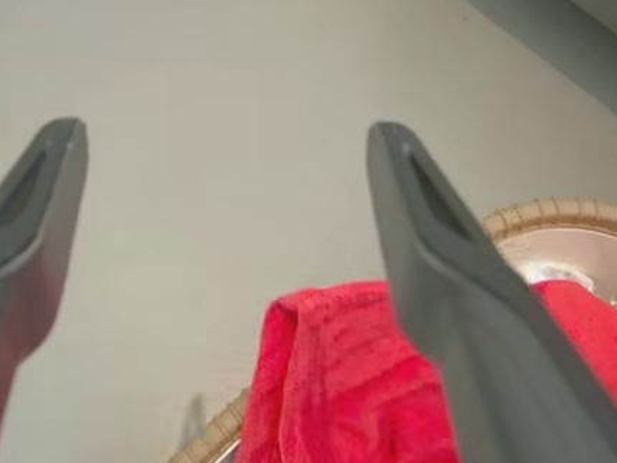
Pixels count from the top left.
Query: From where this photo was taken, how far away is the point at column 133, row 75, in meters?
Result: About 0.46 meters
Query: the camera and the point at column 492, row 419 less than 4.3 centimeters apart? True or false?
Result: False
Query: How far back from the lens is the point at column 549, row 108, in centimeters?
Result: About 48 centimeters
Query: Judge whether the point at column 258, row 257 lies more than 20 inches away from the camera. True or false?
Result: False
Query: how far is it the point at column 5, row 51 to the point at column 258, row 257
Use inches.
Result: About 9 inches
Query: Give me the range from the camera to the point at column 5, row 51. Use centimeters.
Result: About 46 centimeters
